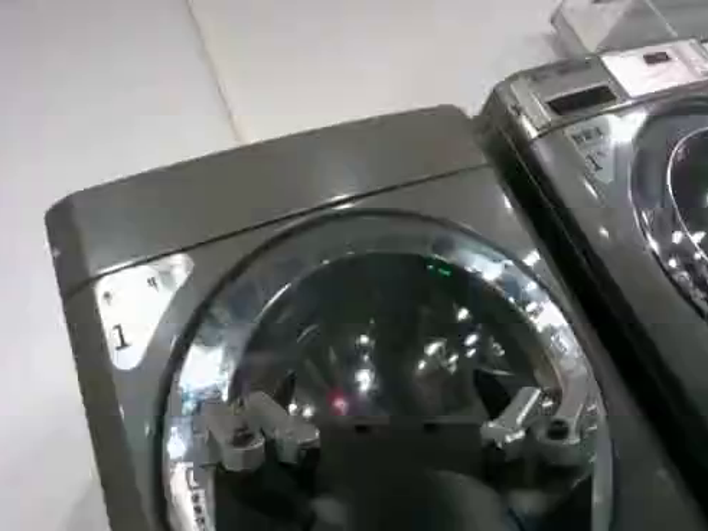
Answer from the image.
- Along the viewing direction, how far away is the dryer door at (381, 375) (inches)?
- 24.5 inches
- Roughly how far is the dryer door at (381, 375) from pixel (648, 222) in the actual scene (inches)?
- 22.3 inches
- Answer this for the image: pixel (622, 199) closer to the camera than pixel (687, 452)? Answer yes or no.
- no
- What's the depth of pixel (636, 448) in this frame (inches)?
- 23.2 inches
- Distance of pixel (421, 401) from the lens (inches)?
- 24.3 inches
